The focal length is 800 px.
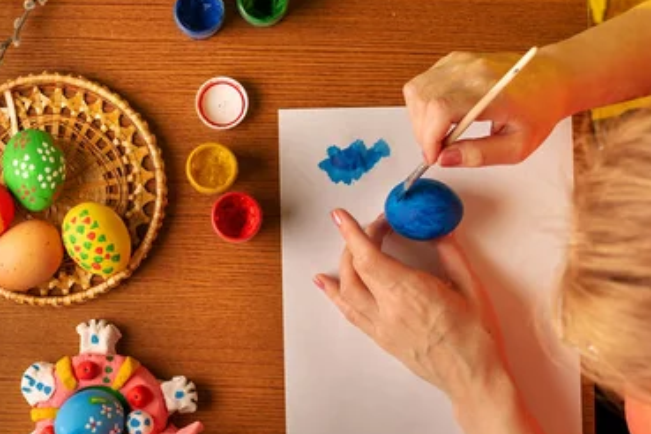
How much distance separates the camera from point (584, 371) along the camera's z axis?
831mm

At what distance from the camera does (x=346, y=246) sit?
0.83 m

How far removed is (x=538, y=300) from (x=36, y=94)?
1.89ft

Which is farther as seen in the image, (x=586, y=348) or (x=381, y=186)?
(x=381, y=186)

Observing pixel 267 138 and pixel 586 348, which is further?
pixel 267 138

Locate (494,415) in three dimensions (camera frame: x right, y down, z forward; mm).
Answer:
(167, 197, 793)

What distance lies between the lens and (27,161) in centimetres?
77

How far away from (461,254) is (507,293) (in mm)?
70

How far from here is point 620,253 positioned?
1.76 ft

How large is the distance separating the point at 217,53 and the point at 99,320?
31 cm

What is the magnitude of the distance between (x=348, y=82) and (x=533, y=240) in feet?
0.86

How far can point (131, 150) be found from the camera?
0.83 meters

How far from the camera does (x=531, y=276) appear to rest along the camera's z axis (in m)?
0.86

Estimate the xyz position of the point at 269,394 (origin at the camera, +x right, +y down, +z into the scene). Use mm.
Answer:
(-59, 186, 828)

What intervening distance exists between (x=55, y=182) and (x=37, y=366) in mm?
190

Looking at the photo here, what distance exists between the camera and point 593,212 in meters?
0.56

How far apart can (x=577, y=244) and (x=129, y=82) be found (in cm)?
50

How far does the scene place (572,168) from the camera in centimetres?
86

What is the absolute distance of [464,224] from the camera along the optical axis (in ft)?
2.82

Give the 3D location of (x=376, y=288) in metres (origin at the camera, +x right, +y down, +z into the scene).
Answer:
(0.05, 0.07, 0.81)
